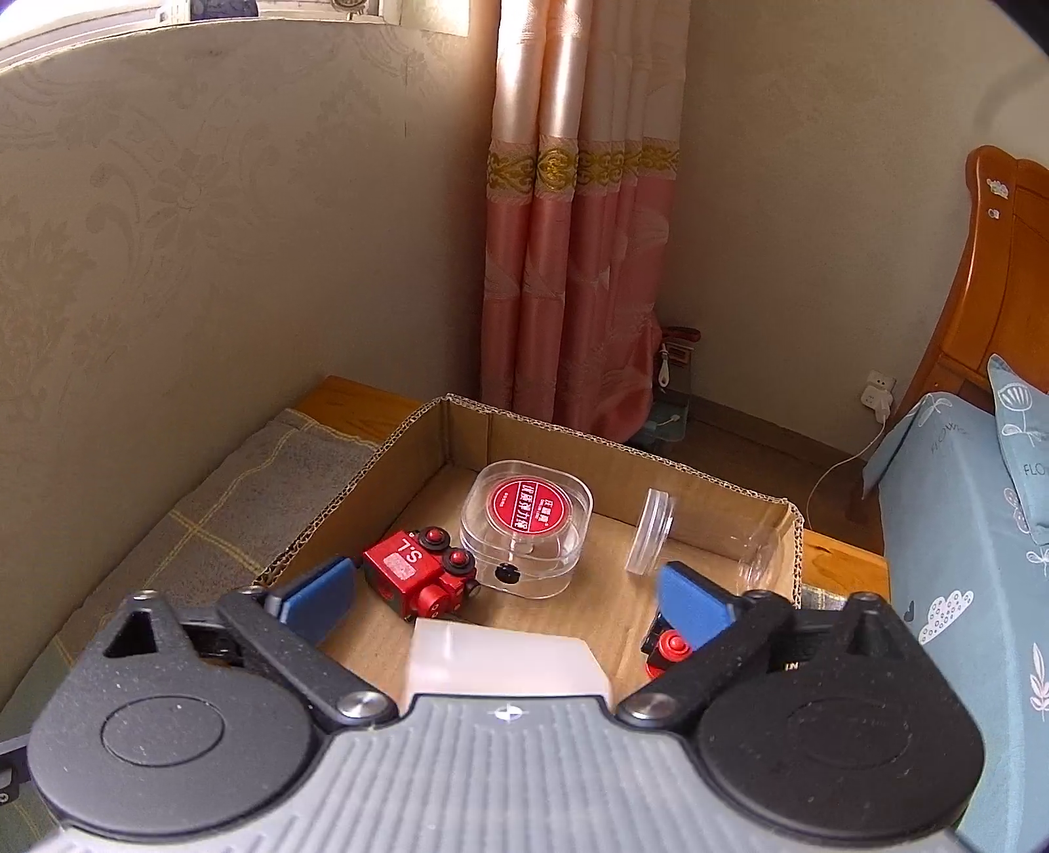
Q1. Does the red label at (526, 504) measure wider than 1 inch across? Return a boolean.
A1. true

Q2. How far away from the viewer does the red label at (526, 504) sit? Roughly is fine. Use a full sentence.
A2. The camera sees the red label at (526, 504) at a depth of 11 inches.

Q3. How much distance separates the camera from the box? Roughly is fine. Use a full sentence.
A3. The image puts the box at a depth of 13 inches.

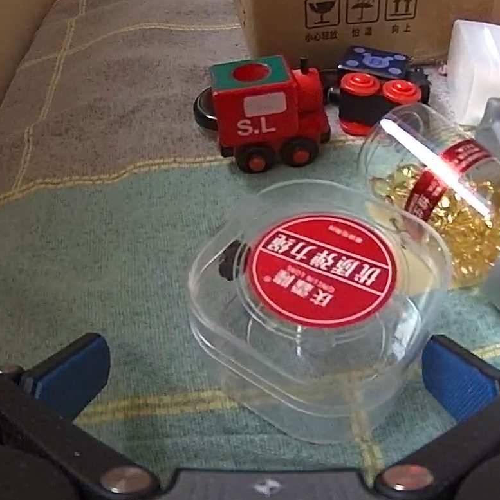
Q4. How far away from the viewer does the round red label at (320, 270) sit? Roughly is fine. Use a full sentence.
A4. The camera sees the round red label at (320, 270) at a depth of 5 inches.

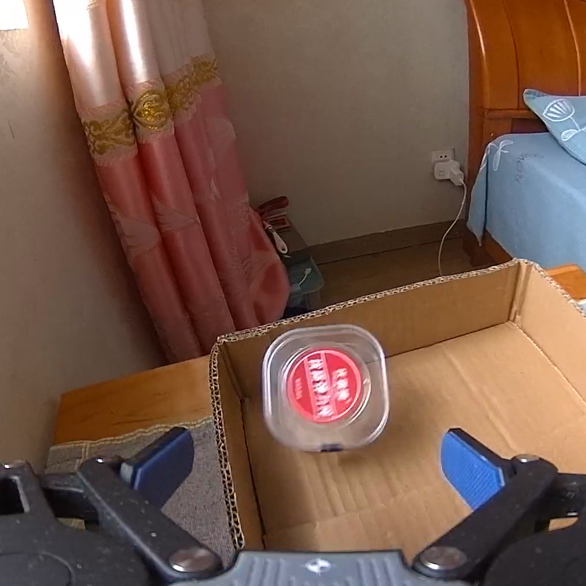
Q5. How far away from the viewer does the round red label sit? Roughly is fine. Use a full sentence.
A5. The camera sees the round red label at a depth of 10 inches.

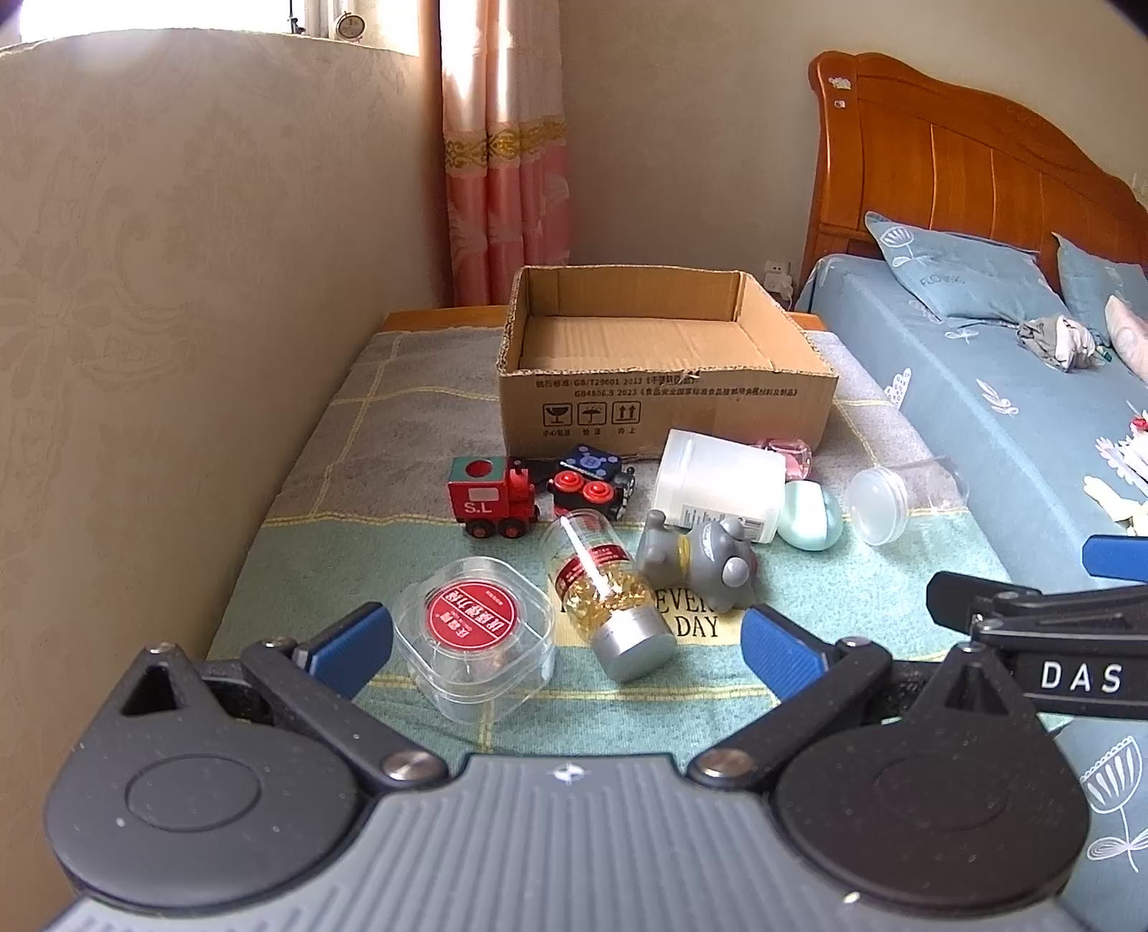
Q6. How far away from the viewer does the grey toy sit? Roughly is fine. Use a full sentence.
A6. The camera sees the grey toy at a depth of 11 inches.

